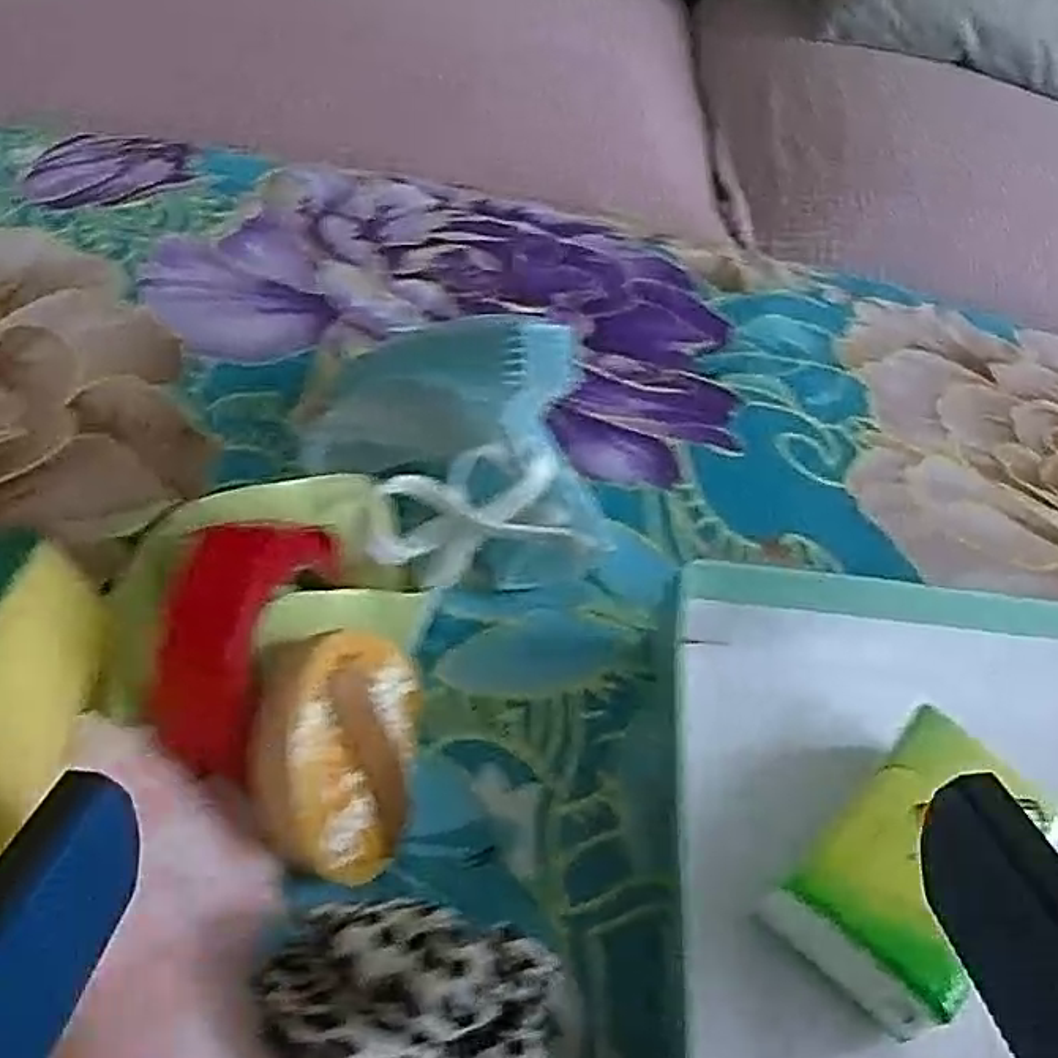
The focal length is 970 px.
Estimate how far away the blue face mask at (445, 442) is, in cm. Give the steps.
Physical size ≈ 6.3 cm
Edges: (428, 327), (465, 574)
Size in pixels = √((465 − 428)² + (574 − 327)²) = 250 px
Depth = focal length × physical size ÷ size in pixels = 970 × 6.3 ÷ 250 = 24.4 cm
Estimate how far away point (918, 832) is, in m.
0.186
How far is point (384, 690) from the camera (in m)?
0.186
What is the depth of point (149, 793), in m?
0.157
